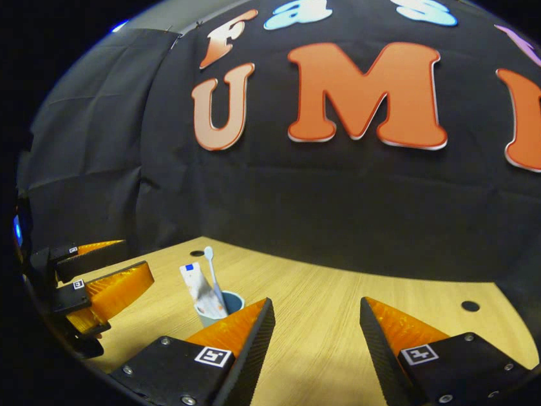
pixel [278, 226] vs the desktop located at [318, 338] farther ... pixel [278, 226]
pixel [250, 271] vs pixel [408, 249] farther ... pixel [250, 271]
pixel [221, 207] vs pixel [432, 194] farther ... pixel [221, 207]
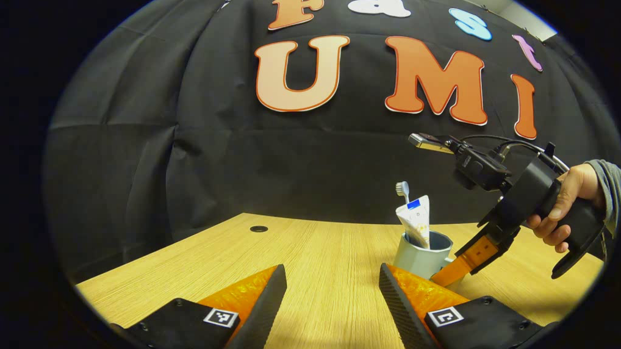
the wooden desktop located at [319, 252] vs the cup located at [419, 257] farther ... wooden desktop
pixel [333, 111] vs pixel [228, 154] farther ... pixel [228, 154]
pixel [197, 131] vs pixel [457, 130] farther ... pixel [197, 131]
